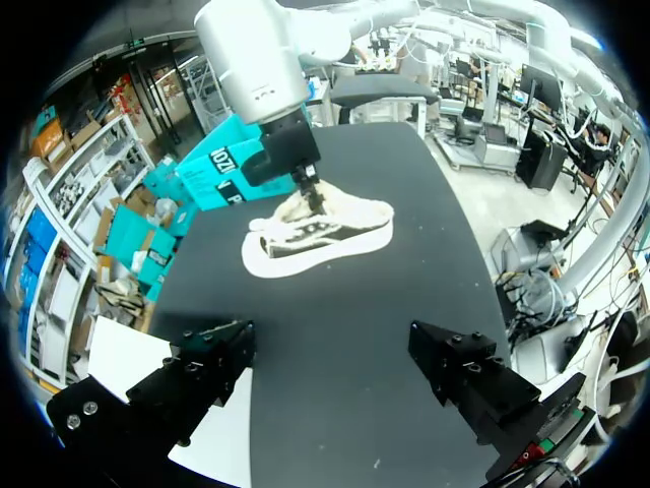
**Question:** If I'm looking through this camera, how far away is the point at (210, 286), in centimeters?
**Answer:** 37.1

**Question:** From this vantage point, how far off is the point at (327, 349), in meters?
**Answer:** 0.275

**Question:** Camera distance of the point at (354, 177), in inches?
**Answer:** 19.4

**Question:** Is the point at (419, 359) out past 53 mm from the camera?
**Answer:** Yep.

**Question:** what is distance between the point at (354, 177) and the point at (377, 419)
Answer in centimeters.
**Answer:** 48.2

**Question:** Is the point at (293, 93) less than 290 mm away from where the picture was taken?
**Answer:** Yep.

